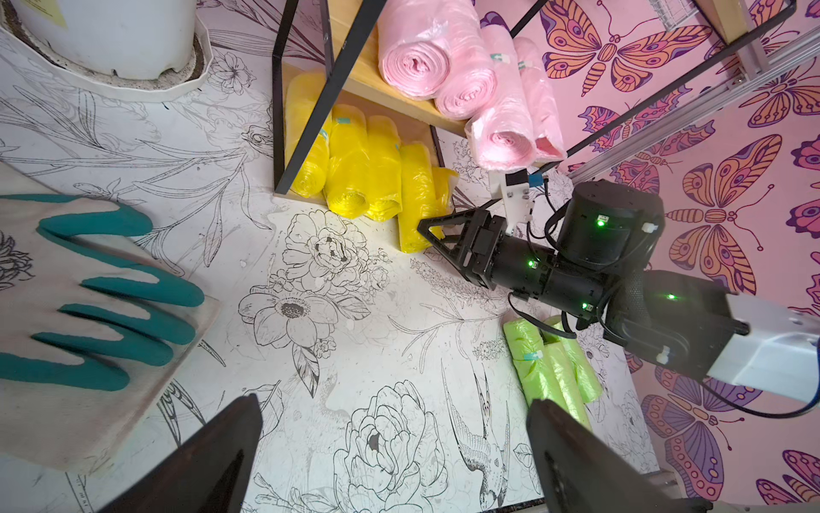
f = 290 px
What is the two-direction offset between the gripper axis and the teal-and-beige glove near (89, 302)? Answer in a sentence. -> To center the teal-and-beige glove near (89, 302) on the tool axis, the gripper moves 20.9 cm left and 2.9 cm down.
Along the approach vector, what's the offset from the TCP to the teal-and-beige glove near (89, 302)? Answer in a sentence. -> Ignoring sideways offset, the teal-and-beige glove near (89, 302) is ahead of the fingertips along the gripper's axis by 9.8 cm.
